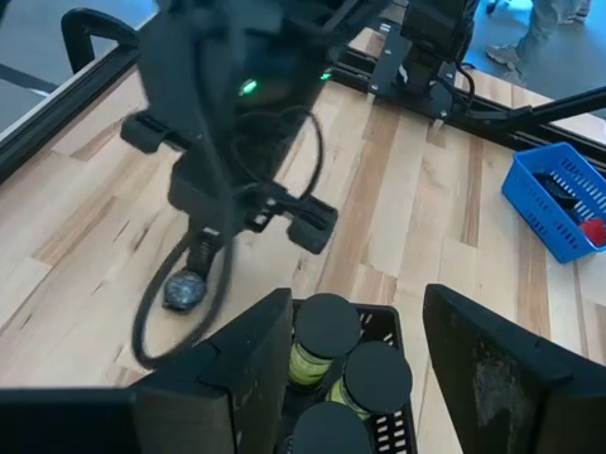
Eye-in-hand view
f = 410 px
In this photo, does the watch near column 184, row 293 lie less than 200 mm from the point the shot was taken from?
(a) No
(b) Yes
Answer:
(a) No
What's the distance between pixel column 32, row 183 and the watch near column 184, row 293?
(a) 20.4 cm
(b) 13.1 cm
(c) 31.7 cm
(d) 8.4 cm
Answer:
(a) 20.4 cm
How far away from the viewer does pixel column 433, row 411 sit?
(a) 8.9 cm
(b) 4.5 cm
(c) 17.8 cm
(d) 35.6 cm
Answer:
(d) 35.6 cm
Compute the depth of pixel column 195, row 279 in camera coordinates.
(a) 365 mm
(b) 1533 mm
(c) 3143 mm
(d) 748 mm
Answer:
(a) 365 mm
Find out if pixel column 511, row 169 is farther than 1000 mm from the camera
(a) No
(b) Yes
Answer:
(a) No
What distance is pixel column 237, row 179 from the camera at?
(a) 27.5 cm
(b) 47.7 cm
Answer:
(a) 27.5 cm
